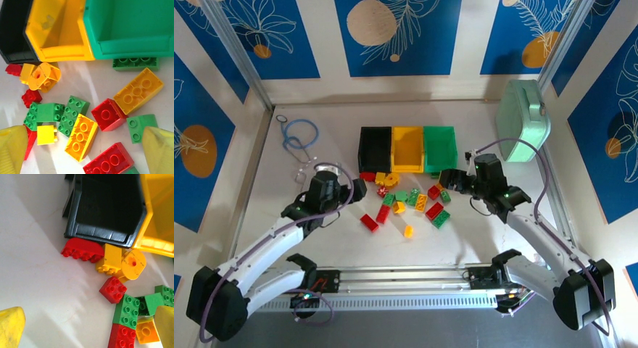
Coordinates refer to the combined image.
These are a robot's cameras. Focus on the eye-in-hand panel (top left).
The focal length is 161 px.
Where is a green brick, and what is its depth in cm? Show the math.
Position in the image: (135, 63)
Edge pixels: (112, 64), (159, 63)
Size in pixels = √((159 − 112)² + (64 − 63)²) = 47 px
Physical size ≈ 6.4 cm
Distance = focal length × physical size ÷ size in pixels = 161 × 6.4 ÷ 47 = 21.9 cm
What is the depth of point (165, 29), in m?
0.23
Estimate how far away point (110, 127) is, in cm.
21.3
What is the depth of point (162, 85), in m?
0.20
